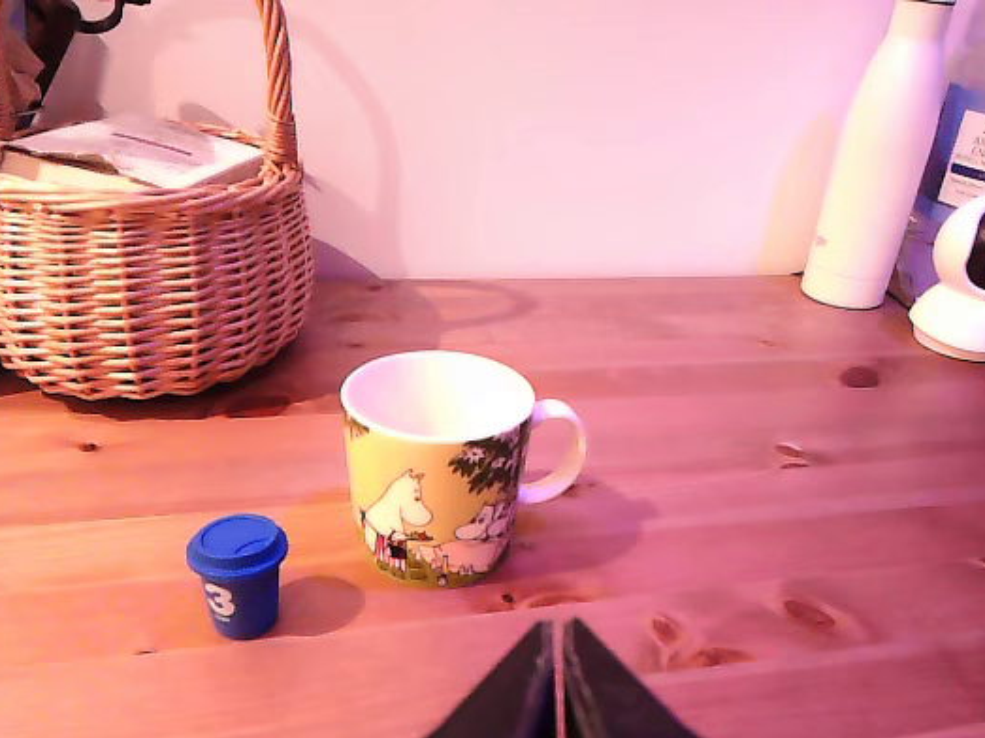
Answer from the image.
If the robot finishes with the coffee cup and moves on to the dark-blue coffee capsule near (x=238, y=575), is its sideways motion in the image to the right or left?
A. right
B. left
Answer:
B
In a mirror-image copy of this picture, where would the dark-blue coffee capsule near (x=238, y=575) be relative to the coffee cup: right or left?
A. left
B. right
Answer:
B
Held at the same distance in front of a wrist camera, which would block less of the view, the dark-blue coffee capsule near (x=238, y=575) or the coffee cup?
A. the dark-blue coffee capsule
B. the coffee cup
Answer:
A
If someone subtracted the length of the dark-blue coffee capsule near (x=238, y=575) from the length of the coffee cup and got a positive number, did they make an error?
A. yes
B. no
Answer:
B
